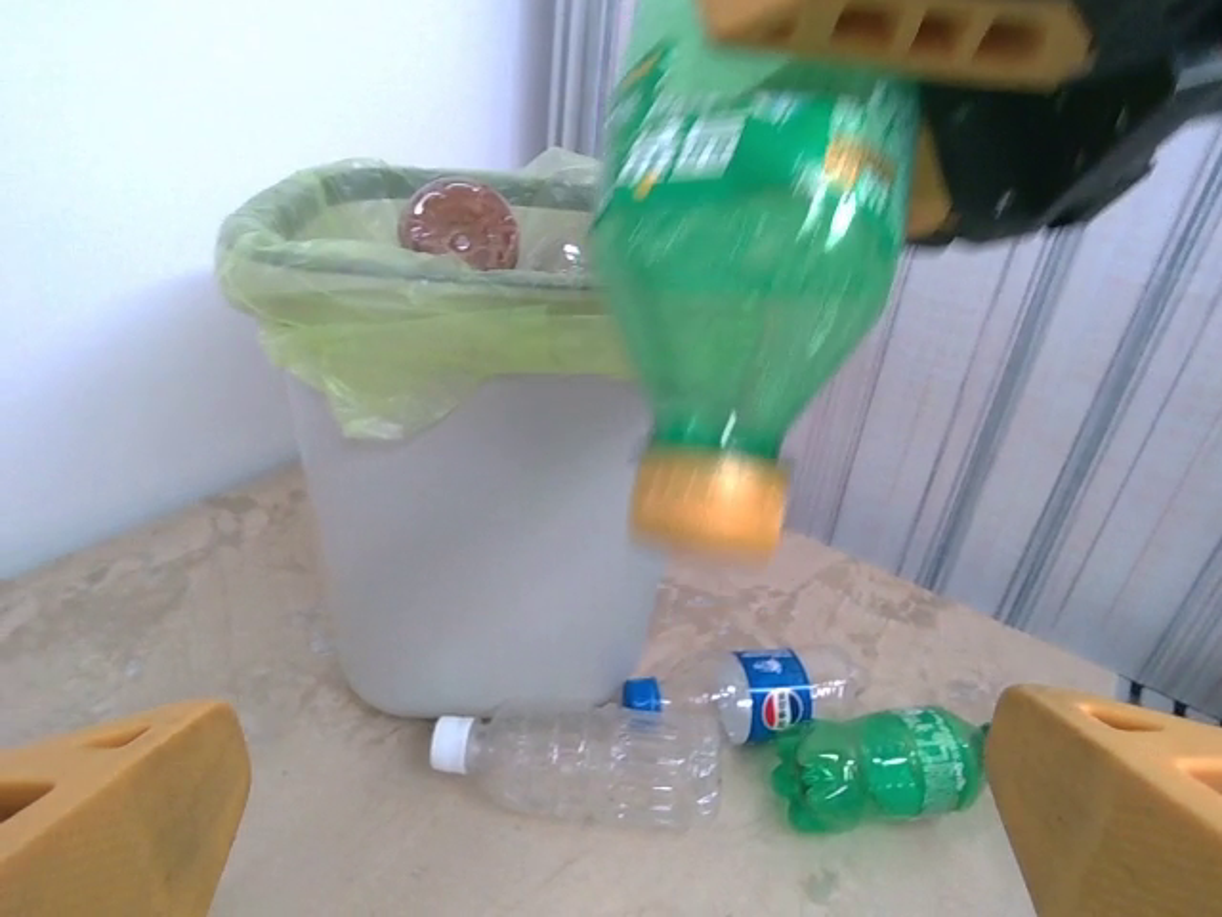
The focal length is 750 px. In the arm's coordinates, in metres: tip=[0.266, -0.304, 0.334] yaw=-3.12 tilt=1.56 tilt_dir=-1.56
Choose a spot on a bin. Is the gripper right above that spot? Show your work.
Bin: at (478, 554)
Spot straight below the gripper: below the picture
Gap right in the picture ~ -0.052 m
Gap up in the picture ~ 0.252 m
Picture right, in the arm's axes = (cos(yaw), sin(yaw)) = (cos(-3.12), sin(-3.12)) = (-1.000, -0.022)
Picture up, in the arm's axes = (-sin(yaw), cos(yaw)) = (0.022, -1.000)
Move = gap right * picture right + gap up * picture up = -0.052 * (-1.000, -0.022) + 0.252 * (0.022, -1.000) = (0.058, -0.251) m
Goal = tip + move = (0.266, -0.304) + (0.058, -0.251) = (0.324, -0.555) m
Distance to move = sqrt(0.058**2 + (-0.251)**2) = 0.258 m
Lined up (within 0.02 m)? 0.258 >= 0.02, so no
